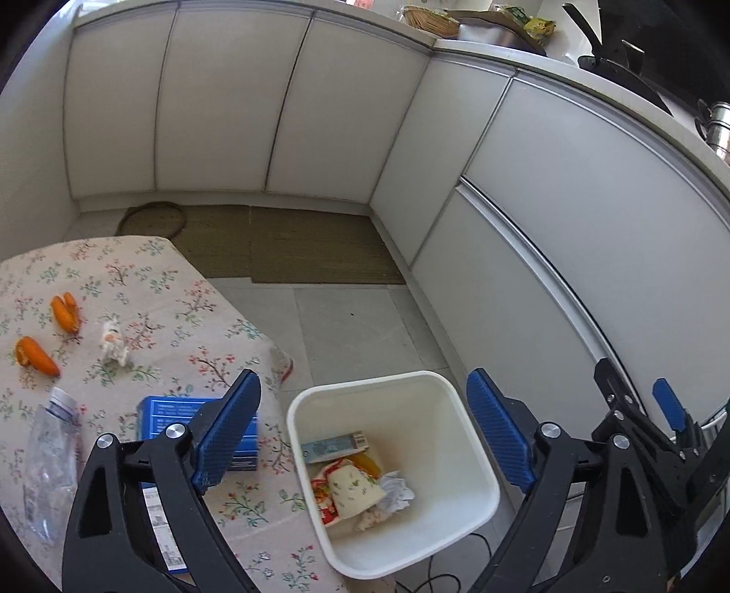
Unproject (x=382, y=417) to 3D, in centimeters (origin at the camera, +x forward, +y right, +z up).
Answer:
(42.7, 2.8, -19.3)

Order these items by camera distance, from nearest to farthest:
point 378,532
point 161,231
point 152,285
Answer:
point 152,285, point 378,532, point 161,231

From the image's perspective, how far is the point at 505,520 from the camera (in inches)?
17.87

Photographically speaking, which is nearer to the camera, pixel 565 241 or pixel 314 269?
pixel 565 241

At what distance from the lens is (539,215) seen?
0.438 m

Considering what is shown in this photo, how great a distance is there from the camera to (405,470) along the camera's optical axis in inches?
17.00

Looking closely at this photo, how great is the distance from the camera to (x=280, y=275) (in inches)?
30.25

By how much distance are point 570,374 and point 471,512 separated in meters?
0.285

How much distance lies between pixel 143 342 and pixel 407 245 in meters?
0.739

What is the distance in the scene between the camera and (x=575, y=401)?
0.361 m

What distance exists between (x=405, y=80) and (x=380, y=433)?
98.5 centimetres

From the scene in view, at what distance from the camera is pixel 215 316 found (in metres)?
0.330

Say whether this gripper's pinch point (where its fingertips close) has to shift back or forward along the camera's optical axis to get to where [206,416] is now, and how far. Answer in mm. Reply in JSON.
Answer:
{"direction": "back", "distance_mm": 57}

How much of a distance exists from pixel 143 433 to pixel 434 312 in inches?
26.90

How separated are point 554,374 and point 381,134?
2.856 ft

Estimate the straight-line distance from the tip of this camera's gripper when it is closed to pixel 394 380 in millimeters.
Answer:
221

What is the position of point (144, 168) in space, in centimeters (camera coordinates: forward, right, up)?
(63.0, -71.8, 42.2)

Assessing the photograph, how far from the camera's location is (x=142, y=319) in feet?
0.887

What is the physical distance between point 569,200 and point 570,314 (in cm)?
19.8

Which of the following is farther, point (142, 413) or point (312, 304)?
point (312, 304)

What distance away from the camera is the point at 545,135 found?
392mm

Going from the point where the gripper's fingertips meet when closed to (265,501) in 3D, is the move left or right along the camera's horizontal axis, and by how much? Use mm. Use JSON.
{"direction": "left", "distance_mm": 91}

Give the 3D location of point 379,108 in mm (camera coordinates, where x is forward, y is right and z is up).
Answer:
(768, 48, 619)

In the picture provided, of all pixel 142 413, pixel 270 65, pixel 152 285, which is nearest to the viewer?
pixel 142 413

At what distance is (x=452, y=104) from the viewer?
0.607 m

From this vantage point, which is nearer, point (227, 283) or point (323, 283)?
point (227, 283)

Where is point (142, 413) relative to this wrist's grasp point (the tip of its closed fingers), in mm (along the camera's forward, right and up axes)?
(51, -204, -71)
